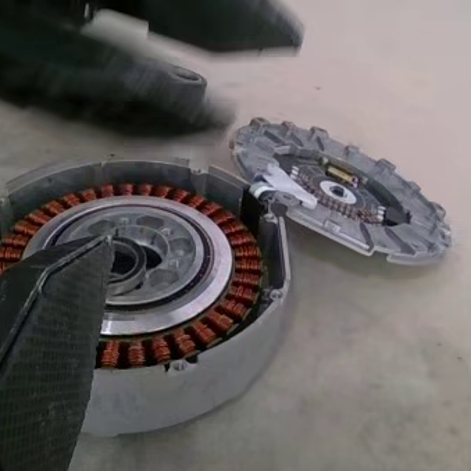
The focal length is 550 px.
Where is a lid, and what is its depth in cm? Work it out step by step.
Position in the image: (345, 195)
Endpoints: (234, 139), (449, 244)
Span in the image = sqrt((449 - 234)^2 + (244 - 139)^2) = 239 px
True span ≈ 7.3 cm
Distance from the camera = focal length * true span / span in the image = 550 * 7.3 / 239 = 16.8 cm
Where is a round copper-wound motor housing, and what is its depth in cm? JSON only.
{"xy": [193, 323], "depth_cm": 12.0}
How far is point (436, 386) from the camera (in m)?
0.134
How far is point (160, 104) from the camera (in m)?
0.141
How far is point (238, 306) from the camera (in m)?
0.125
